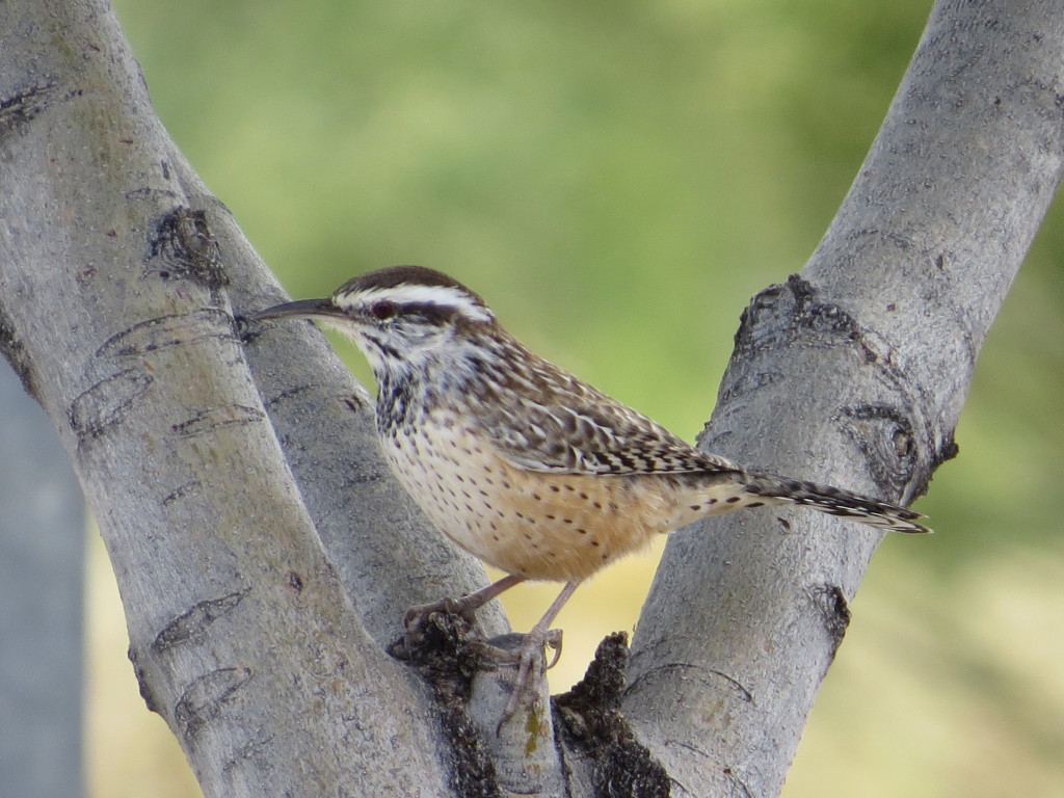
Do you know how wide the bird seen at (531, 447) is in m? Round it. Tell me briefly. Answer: Somewhere near 0.08 metres.
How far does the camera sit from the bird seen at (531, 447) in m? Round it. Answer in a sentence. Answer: I'd say 0.47 metres.
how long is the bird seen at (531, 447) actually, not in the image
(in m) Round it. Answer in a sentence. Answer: I'd say 0.19 metres.
